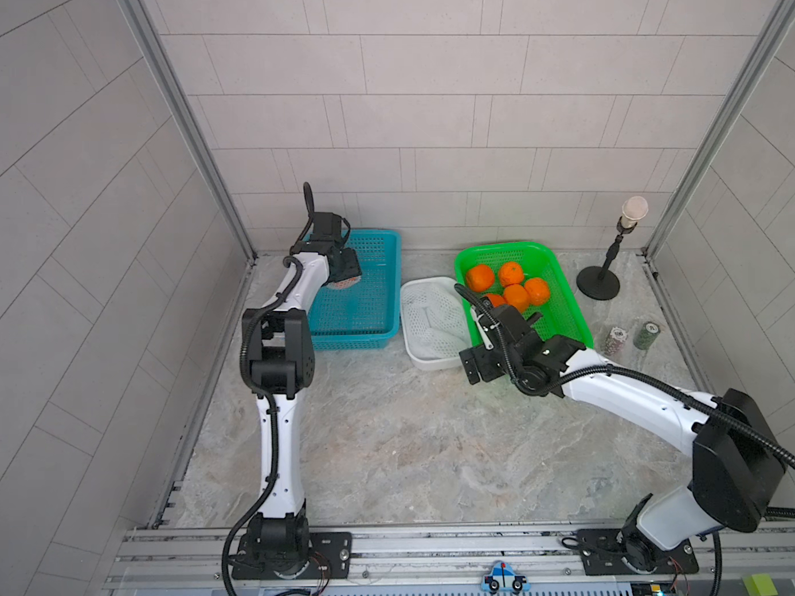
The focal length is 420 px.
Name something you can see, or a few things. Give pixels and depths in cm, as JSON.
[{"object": "netted orange front corner", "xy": [538, 290], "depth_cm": 106.1}, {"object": "black stand with bulb", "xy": [598, 283], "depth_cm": 114.1}, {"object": "aluminium front rail", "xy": [396, 568], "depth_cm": 72.8}, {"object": "green sticky note block", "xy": [756, 584], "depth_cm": 68.9}]
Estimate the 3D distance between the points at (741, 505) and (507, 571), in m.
0.421
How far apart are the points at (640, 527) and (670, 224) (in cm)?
82.7
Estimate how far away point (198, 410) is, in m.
0.956
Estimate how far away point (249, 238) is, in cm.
119.9
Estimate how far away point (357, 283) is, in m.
1.031
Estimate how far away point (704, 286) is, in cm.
103.6
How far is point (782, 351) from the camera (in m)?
0.814
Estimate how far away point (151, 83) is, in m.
0.849
